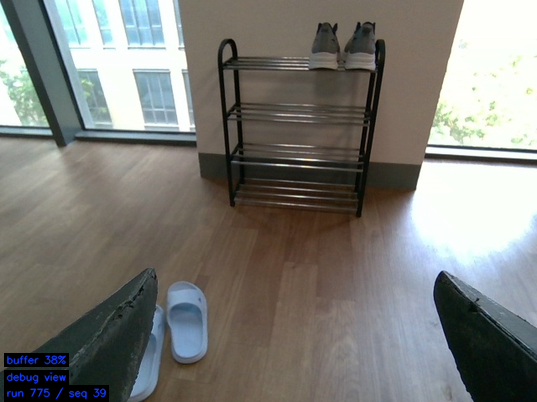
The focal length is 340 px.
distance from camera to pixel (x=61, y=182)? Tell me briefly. It's about 50.0 in away.
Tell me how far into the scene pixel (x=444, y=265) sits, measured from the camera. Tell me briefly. Maybe 35.4 in.
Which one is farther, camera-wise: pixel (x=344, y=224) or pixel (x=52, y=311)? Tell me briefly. Pixel (x=344, y=224), it's more distant.
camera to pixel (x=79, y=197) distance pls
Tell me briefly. Looks like 46.3 in.
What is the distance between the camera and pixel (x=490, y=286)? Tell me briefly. About 32.9 in from the camera.
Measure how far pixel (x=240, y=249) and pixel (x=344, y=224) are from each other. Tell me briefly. That's roughly 13.4 in.
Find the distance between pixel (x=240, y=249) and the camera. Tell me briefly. 37.3 in or so.
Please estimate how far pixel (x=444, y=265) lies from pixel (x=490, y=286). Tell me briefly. Approximately 4.4 in.
